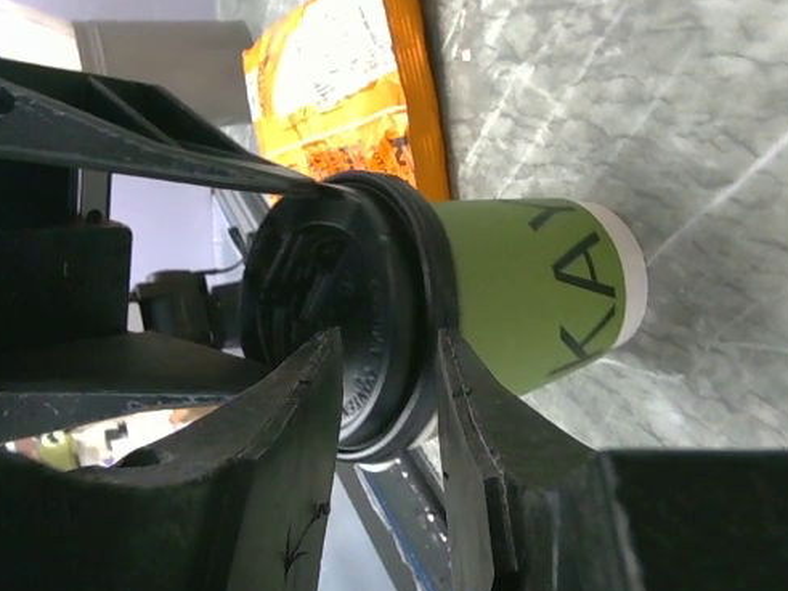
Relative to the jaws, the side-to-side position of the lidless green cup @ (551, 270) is five centimetres to the right.
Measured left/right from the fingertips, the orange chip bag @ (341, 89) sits four centimetres to the left.
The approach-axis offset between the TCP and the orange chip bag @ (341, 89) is twenty-three centimetres.
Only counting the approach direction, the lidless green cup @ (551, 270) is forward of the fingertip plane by four centimetres.
